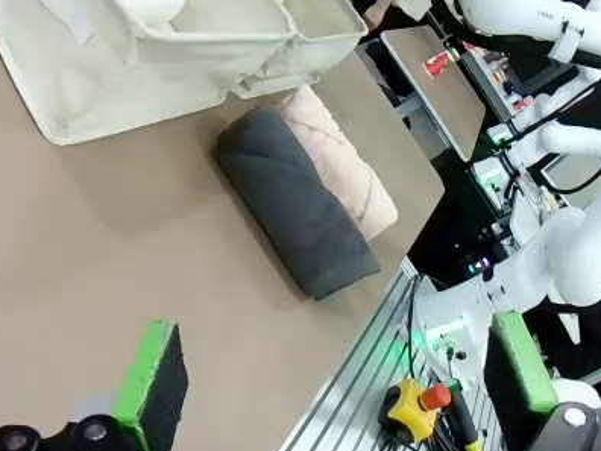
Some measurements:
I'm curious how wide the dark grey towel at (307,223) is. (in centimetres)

7.7 cm

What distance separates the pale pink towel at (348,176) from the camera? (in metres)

0.692 m

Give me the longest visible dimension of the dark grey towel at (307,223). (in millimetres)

204 mm

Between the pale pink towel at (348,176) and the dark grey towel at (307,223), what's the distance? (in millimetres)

154 mm

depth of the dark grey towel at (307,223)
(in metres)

0.553 m

